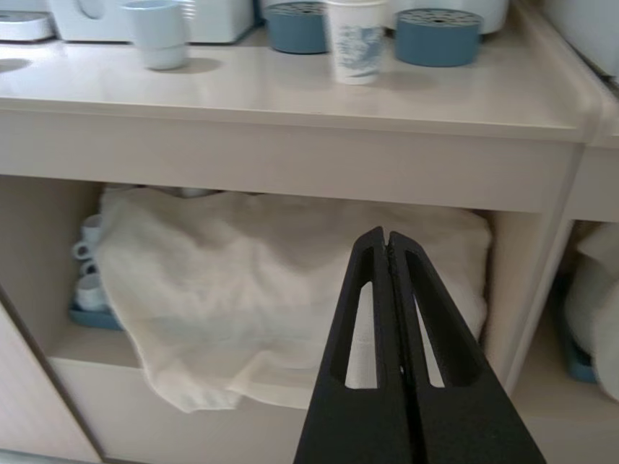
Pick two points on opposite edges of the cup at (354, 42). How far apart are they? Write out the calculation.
Actual size ≈ 6.5 cm
Edge pixels: (328, 42), (383, 42)
Apparent size = 383 - 328 = 55 px
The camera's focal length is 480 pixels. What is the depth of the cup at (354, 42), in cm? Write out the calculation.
Distance from the camera = focal length * actual size / apparent size = 480 * 6.5 / 55 = 56.7 cm
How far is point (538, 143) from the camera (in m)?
0.493
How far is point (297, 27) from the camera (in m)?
0.666
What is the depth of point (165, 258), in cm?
84.4
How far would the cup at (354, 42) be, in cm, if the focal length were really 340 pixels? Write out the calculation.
Distance from the camera = focal length * actual size / apparent size = 340 * 6.5 / 55 = 40.2 cm
